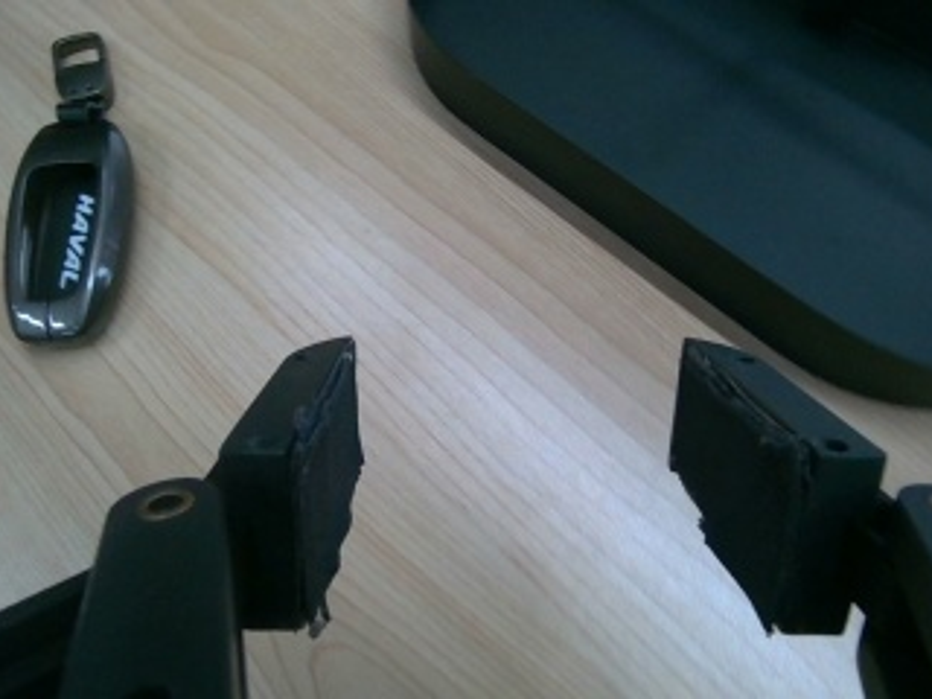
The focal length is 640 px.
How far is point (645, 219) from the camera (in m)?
0.215
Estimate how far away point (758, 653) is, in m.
0.177
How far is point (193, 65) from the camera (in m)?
0.269
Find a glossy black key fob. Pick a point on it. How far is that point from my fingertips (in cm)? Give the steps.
Where the fingertips would meet: pixel (512, 385), depth ≈ 11.2 cm
Glossy black key fob: pixel (71, 205), depth ≈ 22.8 cm
Forward = object depth - fingertip depth = 22.8 - 11.2 = 11.6 cm
Right of the fingertips ≈ -15.0 cm
Down from the fingertips ≈ -5.8 cm
Distance = sqrt(forward^2 + right^2 + down^2) = sqrt(11.6^2 + (-15.0)^2 + (-5.8)^2) = 19.8 cm
